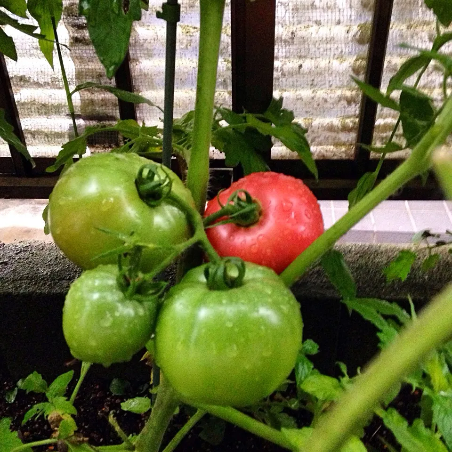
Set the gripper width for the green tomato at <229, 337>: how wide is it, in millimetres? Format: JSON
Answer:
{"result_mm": 74}
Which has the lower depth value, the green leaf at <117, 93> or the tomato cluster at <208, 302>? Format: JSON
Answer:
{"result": "tomato cluster"}
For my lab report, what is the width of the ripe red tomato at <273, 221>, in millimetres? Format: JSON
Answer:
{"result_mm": 66}
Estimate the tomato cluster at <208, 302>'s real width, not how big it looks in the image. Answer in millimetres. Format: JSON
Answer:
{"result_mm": 143}
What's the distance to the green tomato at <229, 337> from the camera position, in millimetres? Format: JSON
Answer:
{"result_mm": 334}
